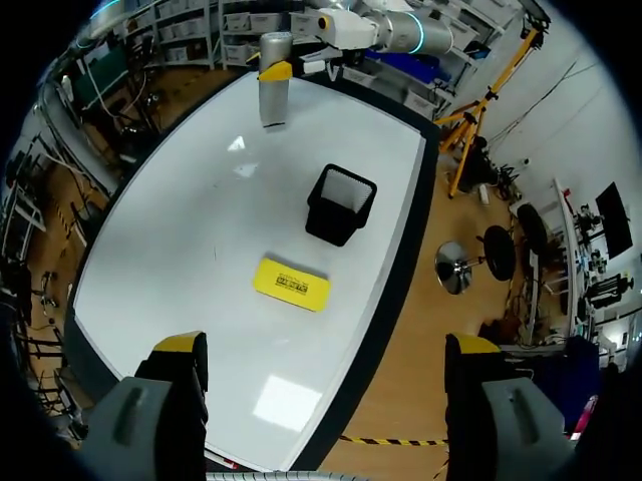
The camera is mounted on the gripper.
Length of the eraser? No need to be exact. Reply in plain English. Maybe 110 millimeters.
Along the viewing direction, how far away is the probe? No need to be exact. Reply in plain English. 295 millimeters.
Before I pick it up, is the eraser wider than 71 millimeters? No.
